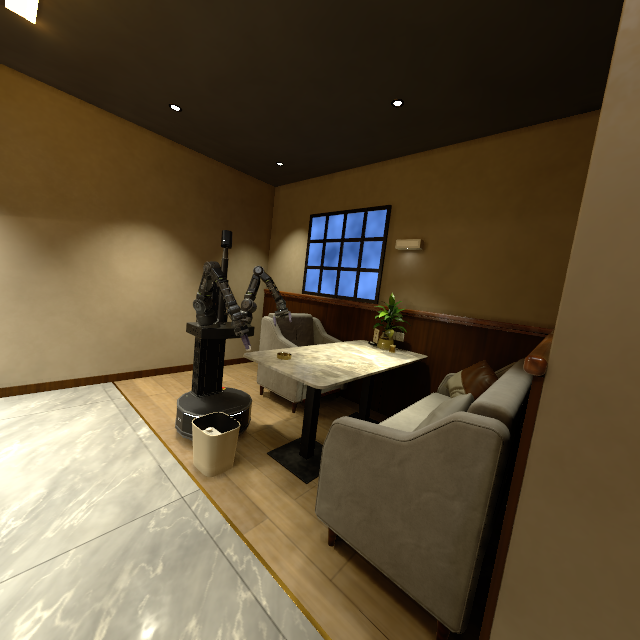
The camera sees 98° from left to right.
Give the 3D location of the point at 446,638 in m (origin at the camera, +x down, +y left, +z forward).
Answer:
(1.175, -0.467, 1.026)

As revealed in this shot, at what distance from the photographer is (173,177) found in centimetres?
316.1

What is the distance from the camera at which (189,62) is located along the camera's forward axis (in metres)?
1.92

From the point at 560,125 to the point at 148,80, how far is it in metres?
3.12

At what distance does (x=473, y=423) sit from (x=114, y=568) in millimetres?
1565

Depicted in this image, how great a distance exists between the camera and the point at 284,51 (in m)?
1.74

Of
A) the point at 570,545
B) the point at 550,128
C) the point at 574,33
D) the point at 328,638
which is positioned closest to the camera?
the point at 570,545

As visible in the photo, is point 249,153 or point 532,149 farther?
point 249,153

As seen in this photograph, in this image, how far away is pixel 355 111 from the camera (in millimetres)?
2232

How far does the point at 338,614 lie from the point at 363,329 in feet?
7.72

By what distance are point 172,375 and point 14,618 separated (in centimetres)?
258.7

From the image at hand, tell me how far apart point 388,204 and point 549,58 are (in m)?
1.52

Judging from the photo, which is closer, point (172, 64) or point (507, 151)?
point (172, 64)

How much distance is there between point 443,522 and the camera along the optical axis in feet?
3.25

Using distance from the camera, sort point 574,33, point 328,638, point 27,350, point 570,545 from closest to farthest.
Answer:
point 570,545 → point 328,638 → point 574,33 → point 27,350

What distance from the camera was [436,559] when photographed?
100.9 centimetres

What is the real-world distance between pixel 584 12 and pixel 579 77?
0.47 meters

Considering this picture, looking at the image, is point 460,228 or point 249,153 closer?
point 460,228

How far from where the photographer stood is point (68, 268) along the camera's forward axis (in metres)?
2.63

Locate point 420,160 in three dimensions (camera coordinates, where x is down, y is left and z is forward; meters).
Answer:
(-1.568, -0.988, 2.733)

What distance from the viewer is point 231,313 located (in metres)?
1.79

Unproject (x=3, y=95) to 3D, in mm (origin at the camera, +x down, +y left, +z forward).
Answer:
(-1766, 2490, 2188)

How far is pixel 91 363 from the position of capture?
287.4cm
